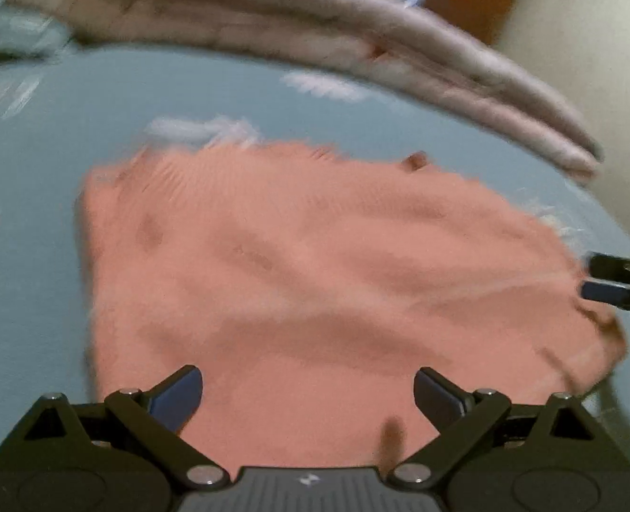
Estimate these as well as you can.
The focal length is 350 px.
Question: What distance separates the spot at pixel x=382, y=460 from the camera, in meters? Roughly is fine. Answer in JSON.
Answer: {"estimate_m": 0.14}

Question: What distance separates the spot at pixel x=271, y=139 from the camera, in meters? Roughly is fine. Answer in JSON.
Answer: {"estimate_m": 0.35}

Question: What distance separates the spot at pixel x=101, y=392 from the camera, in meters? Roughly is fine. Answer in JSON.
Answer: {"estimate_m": 0.11}

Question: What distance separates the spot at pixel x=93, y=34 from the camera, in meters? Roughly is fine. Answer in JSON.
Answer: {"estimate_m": 0.45}

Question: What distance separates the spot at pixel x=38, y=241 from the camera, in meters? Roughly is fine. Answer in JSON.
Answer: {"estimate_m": 0.17}

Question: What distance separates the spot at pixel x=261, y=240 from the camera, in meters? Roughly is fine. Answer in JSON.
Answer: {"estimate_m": 0.20}

